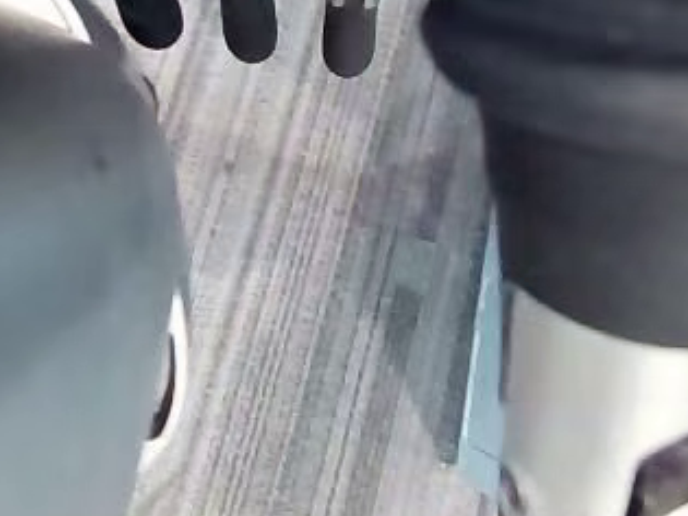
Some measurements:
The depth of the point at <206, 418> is 23.2 in.
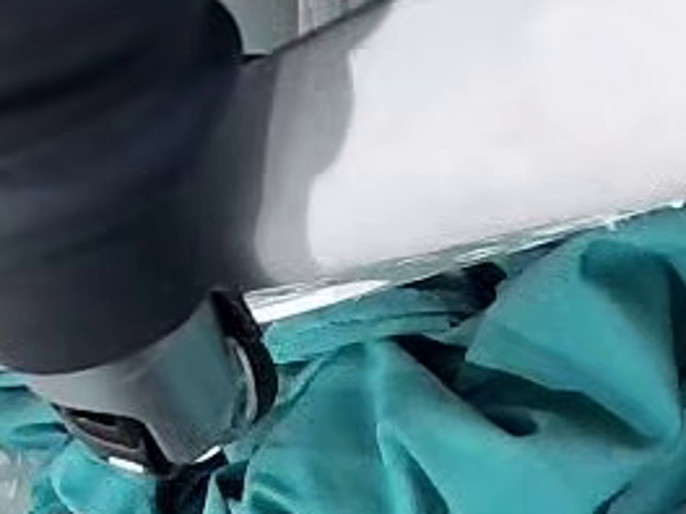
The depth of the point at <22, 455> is 8.5 in.
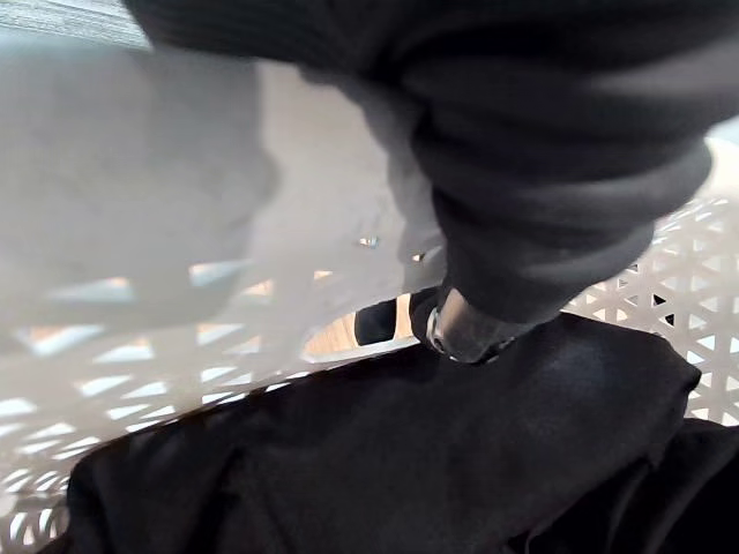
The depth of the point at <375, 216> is 2.8 in.
